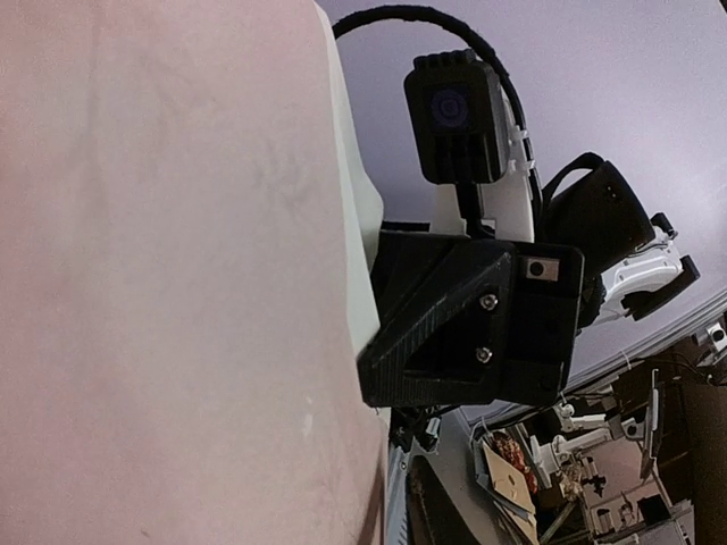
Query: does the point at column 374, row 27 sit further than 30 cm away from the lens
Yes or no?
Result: yes
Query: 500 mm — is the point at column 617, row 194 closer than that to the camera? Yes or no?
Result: yes
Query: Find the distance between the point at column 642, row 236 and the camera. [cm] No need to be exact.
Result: 20 cm
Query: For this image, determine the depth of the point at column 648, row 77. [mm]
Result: 540 mm
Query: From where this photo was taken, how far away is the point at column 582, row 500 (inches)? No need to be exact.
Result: 115 in
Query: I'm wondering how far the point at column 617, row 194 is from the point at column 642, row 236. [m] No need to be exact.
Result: 0.03 m
